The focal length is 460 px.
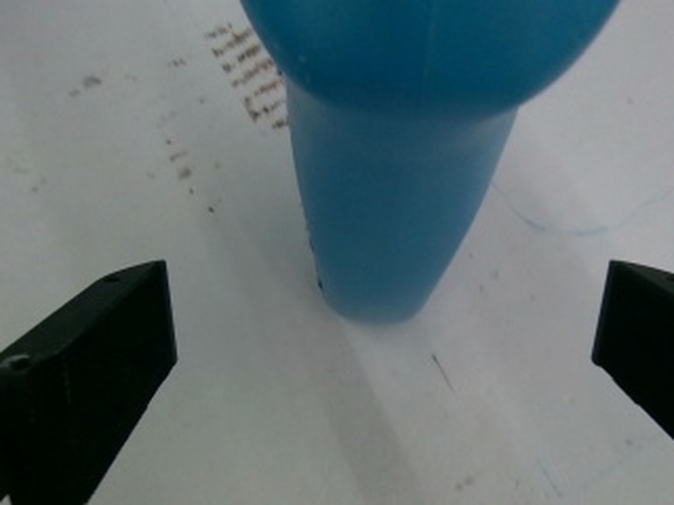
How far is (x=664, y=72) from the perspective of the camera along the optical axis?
0.699 feet

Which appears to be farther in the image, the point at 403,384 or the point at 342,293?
the point at 403,384

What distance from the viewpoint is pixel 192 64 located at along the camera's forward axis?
22.7 centimetres

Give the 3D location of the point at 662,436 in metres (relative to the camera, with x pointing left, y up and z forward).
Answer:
(-0.118, -0.067, 0.164)

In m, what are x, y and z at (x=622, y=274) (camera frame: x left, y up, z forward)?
(-0.056, -0.004, 0.088)

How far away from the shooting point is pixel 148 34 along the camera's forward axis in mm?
234

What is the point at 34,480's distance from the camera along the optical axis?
61 mm

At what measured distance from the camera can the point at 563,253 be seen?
188mm

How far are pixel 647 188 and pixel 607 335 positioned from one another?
0.447 feet

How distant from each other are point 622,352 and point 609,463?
0.334 feet

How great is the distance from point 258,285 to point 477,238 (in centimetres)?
9.4

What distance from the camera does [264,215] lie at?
20.0 centimetres

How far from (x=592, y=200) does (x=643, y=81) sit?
0.071 metres

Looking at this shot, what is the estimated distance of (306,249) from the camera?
0.638 ft

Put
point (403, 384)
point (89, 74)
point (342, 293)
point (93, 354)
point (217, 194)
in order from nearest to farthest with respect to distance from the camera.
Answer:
point (93, 354), point (342, 293), point (403, 384), point (217, 194), point (89, 74)

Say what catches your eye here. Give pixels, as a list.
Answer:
- blue bottle [401,200]

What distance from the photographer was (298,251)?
0.194 meters

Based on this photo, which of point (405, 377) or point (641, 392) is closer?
point (641, 392)
